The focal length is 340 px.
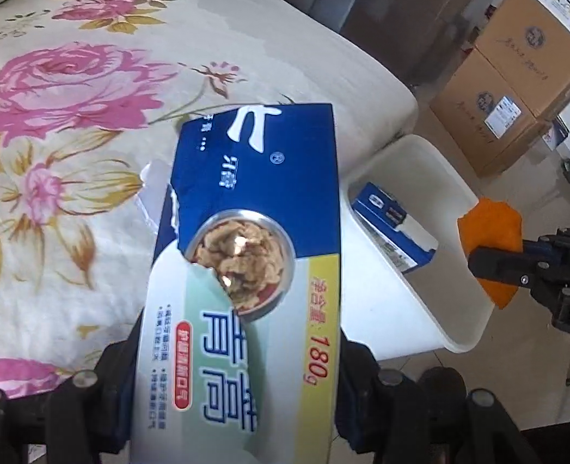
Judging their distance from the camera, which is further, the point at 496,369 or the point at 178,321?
the point at 496,369

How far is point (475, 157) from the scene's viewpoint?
985 mm

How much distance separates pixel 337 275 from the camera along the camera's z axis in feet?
0.270

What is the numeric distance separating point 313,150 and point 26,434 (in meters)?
0.114

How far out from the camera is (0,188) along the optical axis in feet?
0.476

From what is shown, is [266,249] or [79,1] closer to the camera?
[266,249]

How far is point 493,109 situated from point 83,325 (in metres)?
1.154

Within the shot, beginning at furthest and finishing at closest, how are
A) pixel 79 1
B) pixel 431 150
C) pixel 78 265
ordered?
1. pixel 431 150
2. pixel 79 1
3. pixel 78 265

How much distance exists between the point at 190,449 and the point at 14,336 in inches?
4.72

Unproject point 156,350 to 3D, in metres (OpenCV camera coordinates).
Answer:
(-0.031, 0.030, 0.075)

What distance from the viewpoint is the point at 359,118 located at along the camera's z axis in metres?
0.296

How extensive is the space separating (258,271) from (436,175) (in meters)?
0.419

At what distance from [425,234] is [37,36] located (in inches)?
16.30

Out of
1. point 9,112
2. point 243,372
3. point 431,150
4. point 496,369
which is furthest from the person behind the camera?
point 496,369

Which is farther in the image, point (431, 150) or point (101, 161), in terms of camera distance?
point (431, 150)

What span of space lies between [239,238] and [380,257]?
22.6 cm

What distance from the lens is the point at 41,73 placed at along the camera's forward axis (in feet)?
0.634

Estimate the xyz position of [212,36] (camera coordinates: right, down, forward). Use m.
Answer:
(-0.067, -0.196, 0.290)

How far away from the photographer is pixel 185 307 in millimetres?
80

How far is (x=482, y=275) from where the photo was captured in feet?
0.562

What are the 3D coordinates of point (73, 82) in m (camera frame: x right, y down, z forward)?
(-0.158, -0.117, 0.201)

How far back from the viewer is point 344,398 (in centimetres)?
7.9

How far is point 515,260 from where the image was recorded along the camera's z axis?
15.4 centimetres
